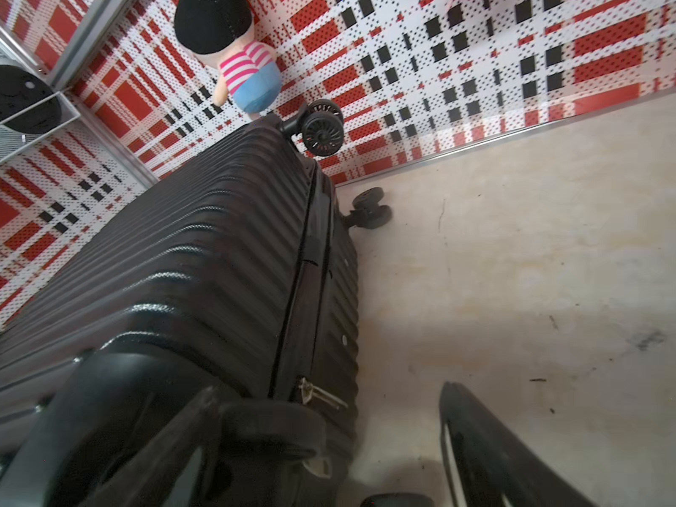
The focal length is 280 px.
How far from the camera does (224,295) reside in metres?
0.17

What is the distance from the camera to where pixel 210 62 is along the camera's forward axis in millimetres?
435

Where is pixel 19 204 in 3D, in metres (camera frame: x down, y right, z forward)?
(-0.100, -0.701, 0.592)

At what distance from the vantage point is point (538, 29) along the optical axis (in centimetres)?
38.7

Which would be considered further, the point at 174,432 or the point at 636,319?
the point at 636,319

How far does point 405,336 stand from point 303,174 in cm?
21.2

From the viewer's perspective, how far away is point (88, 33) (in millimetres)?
519

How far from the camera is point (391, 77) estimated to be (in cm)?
47.8

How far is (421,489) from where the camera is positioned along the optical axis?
0.23 m

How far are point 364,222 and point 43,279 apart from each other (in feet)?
2.41

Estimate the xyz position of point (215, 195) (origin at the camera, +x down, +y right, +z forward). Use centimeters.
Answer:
(-4.6, -10.3, 23.4)

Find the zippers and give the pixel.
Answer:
(306, 391)

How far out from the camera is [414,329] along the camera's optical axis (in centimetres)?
32.1

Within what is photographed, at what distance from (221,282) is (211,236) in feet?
0.13

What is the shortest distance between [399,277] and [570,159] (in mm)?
264

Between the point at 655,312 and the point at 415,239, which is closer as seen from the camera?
the point at 655,312

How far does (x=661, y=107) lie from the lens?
0.38 m

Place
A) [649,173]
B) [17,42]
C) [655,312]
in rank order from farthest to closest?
1. [17,42]
2. [649,173]
3. [655,312]
